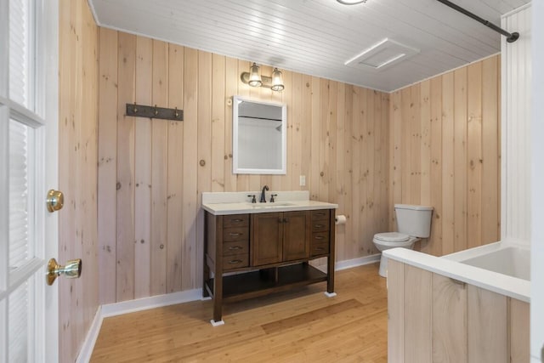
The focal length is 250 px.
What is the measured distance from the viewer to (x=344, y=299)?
2.35 m

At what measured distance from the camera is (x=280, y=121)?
107 inches

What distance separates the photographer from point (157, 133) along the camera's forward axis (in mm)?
2186

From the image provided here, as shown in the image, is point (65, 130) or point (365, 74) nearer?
point (65, 130)

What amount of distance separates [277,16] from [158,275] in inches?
92.1

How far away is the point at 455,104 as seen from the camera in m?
2.76

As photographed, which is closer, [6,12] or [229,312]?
[6,12]

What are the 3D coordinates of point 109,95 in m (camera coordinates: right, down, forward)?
(-1.32, -0.70, 2.03)

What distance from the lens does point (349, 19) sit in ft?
6.29

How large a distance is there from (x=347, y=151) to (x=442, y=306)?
2308 mm

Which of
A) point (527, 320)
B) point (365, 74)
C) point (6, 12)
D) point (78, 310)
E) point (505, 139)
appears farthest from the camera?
point (365, 74)

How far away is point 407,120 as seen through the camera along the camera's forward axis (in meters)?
3.25

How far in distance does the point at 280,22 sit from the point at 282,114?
3.05 feet

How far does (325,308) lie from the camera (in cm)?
220

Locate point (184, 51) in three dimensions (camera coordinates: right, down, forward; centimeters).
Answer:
(-80, -119, 228)

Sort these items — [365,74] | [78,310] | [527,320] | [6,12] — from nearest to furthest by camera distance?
[6,12] < [527,320] < [78,310] < [365,74]

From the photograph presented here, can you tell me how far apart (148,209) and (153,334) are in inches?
37.7

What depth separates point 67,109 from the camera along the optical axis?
1195 millimetres

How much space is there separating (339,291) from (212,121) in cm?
211

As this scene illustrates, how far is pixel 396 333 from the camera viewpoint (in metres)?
1.22

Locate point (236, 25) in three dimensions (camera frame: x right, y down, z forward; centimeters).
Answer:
(-28, -124, 199)

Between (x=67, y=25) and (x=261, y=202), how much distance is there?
1.87 metres
